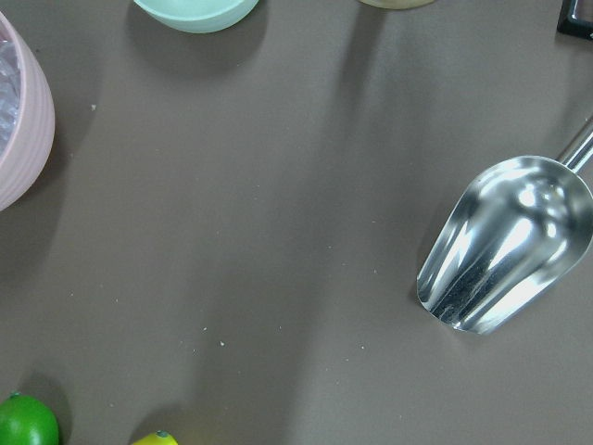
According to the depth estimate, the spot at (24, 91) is 0.30 metres from the camera.
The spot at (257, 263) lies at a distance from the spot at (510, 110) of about 0.26 metres.
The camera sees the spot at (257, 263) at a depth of 0.37 metres.
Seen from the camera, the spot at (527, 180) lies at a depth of 0.33 metres.
